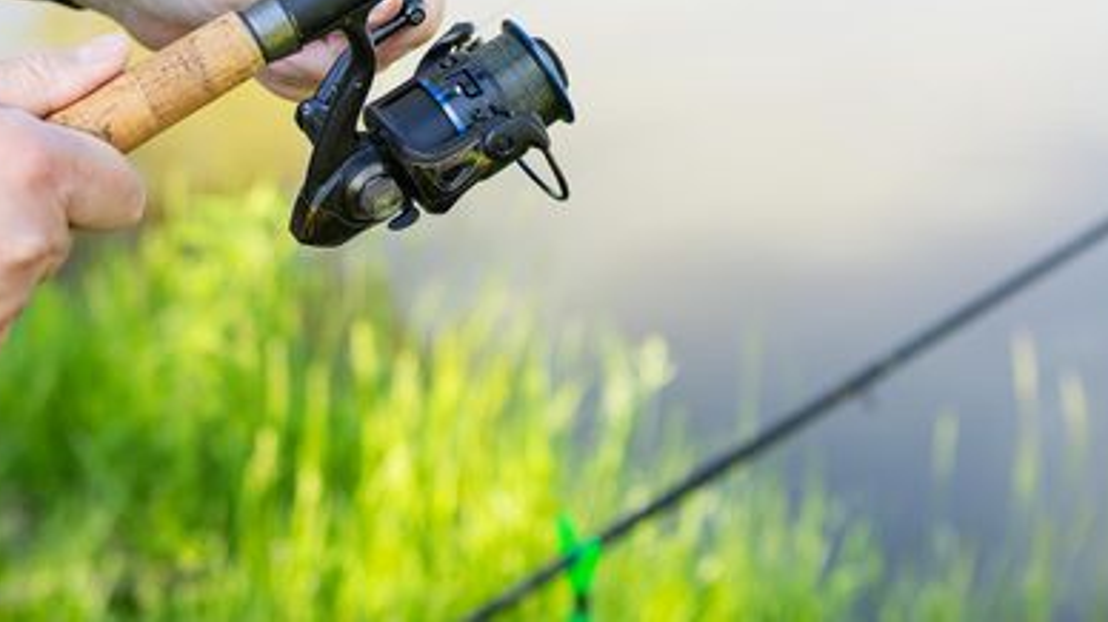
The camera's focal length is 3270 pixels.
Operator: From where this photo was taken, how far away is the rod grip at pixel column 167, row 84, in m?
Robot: 1.215 meters.
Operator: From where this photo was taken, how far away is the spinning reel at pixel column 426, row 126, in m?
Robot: 1.273 meters.
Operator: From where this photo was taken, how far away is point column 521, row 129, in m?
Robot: 1.276 meters.
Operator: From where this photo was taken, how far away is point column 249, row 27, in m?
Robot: 1.218 meters.
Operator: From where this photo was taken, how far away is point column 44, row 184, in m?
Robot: 1.128 meters.
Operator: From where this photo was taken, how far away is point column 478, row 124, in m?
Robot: 1.274 meters.
